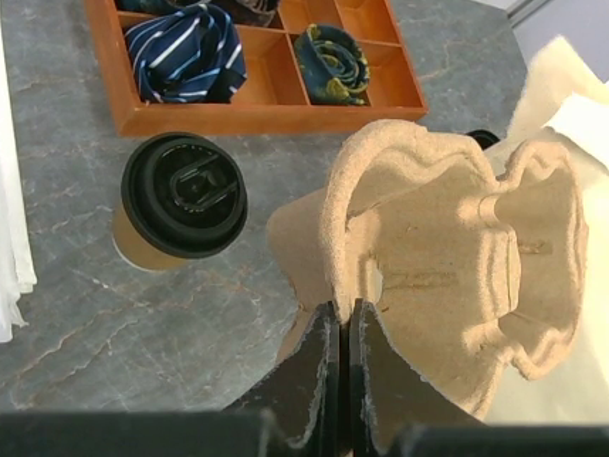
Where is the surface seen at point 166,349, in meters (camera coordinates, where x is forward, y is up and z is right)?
(0.443, -0.095, -0.107)

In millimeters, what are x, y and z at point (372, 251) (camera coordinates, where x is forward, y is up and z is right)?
(209, -9, 26)

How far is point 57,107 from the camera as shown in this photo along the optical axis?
0.466 metres

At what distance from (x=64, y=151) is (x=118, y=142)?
4.4 centimetres

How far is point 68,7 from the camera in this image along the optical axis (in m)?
0.502

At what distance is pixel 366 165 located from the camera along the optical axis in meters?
0.140

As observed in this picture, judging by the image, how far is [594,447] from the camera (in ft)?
0.102

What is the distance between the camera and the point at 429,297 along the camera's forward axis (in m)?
0.203

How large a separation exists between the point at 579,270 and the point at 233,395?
30.1 centimetres

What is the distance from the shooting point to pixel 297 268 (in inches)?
6.41

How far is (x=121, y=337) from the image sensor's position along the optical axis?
0.430 m

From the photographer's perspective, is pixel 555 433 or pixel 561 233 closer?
pixel 555 433

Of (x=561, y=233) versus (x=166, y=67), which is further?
(x=166, y=67)

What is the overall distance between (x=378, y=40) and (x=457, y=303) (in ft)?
1.801

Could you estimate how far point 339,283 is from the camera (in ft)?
0.432

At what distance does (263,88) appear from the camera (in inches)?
22.86

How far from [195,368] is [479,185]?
1.058 ft

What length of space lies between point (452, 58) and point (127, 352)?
0.613 m

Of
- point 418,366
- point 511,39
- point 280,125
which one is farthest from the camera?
point 511,39

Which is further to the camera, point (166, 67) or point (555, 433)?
point (166, 67)

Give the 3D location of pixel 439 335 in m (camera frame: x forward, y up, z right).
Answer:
(0.202, -0.040, 0.050)

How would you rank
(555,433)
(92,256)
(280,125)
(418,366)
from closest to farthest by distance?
(555,433) → (418,366) → (92,256) → (280,125)

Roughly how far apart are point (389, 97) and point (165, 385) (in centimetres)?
42.5
